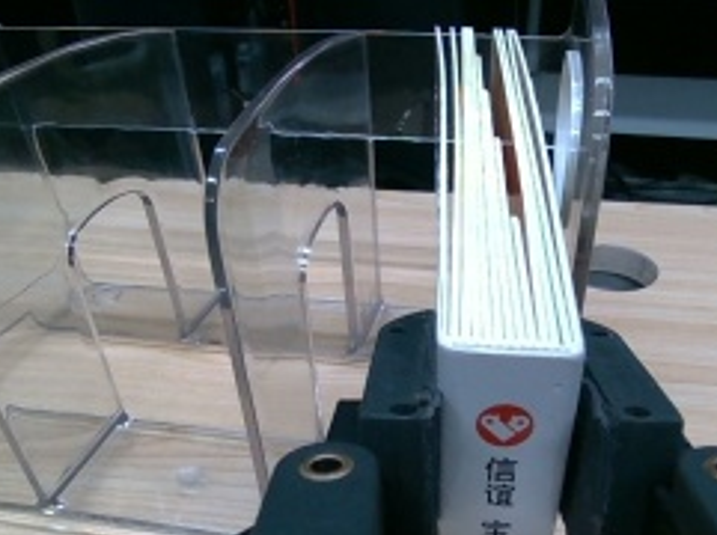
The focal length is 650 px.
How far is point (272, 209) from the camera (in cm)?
17.2
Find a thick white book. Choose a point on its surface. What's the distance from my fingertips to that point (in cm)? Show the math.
Where the fingertips would meet: at (490, 385), depth ~ 11.2 cm
Thick white book: at (507, 322), depth ~ 7.9 cm
Ahead = object depth - fingertip depth = 7.9 - 11.2 = -3.3 cm
Right of the fingertips ~ -0.1 cm
Down from the fingertips ~ -1.0 cm
Straight-line distance = sqrt(ahead**2 + right**2 + down**2) = sqrt((-3.3)**2 + (-0.1)**2 + (-1.0)**2) = 3.4 cm
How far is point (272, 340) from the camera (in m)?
0.17
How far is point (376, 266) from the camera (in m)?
0.29
